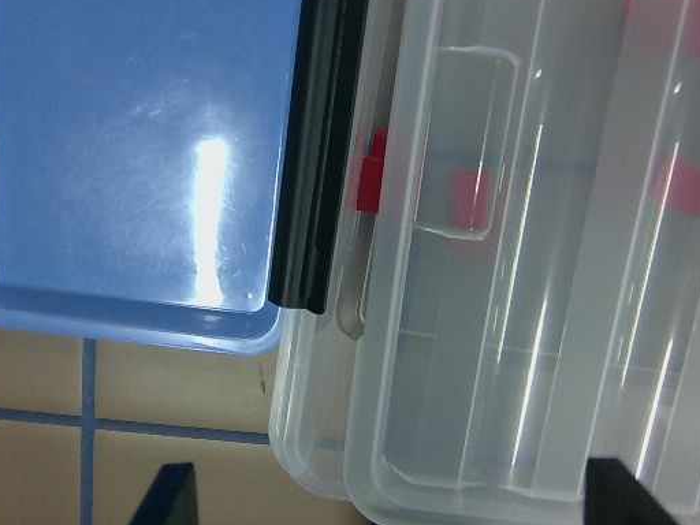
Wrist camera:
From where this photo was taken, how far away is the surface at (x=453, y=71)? Its depth is about 43.8 cm.
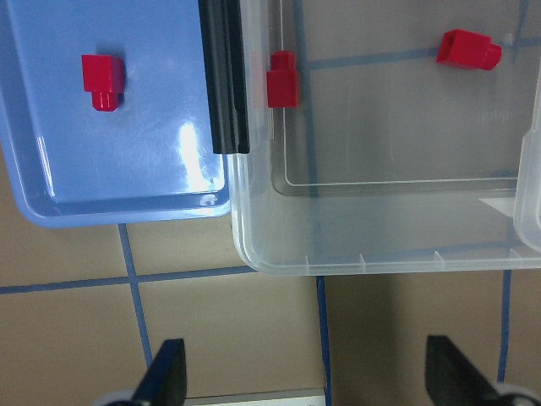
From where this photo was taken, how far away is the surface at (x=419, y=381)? Its depth is about 53.4 cm.
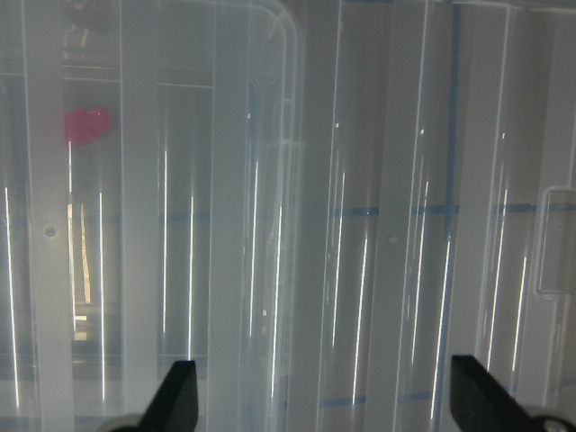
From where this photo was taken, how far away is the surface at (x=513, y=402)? Its depth is about 11.3 cm.
